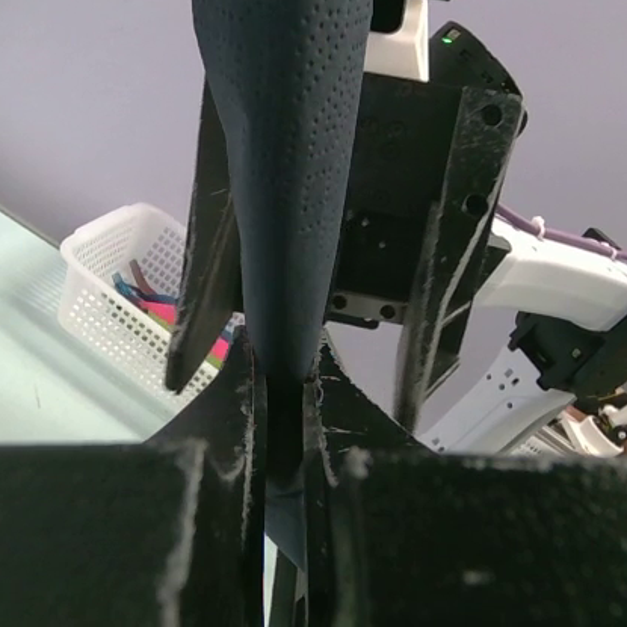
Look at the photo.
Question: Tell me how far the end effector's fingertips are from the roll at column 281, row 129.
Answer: 7.6 centimetres

